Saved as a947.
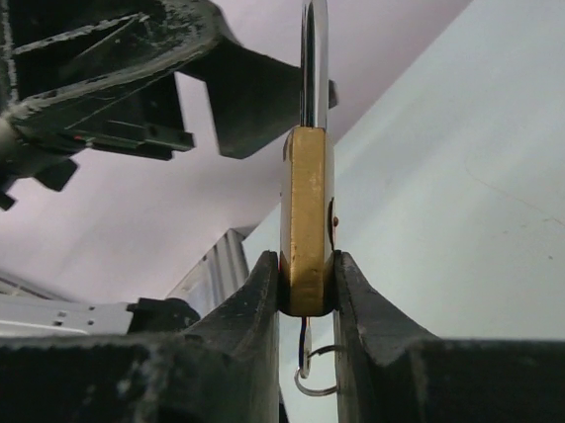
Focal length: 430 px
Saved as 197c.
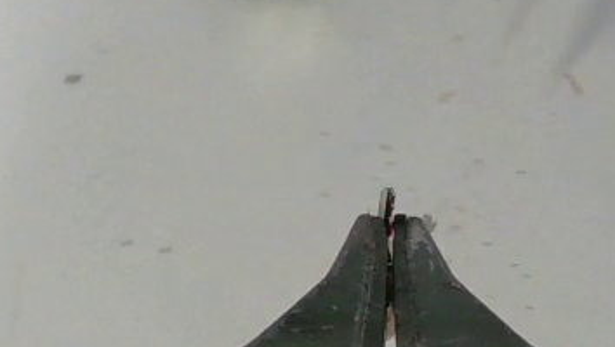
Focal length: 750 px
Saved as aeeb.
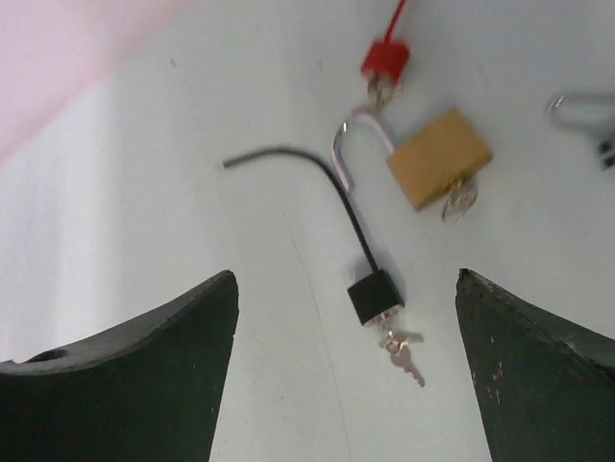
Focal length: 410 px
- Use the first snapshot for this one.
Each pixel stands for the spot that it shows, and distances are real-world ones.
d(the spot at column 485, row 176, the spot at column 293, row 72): 27.6cm
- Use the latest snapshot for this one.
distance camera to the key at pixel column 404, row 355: 29.2cm
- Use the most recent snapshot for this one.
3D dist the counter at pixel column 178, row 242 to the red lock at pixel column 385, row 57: 29.1cm
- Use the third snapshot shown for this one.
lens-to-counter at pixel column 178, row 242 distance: 47.1cm
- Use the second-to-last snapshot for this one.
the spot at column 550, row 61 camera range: 20.5cm
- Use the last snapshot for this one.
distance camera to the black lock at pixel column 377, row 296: 30.1cm
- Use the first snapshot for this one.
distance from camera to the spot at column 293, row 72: 21.7cm
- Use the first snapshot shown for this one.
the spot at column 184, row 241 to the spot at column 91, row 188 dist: 17.6cm
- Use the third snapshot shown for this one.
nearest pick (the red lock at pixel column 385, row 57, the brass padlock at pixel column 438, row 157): the brass padlock
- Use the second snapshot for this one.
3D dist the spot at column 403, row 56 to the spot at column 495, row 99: 3.1cm
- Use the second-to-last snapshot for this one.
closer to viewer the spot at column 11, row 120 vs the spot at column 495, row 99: the spot at column 495, row 99
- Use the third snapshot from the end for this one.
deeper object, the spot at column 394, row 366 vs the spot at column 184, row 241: the spot at column 184, row 241
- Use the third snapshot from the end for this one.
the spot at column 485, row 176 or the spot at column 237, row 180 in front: the spot at column 485, row 176
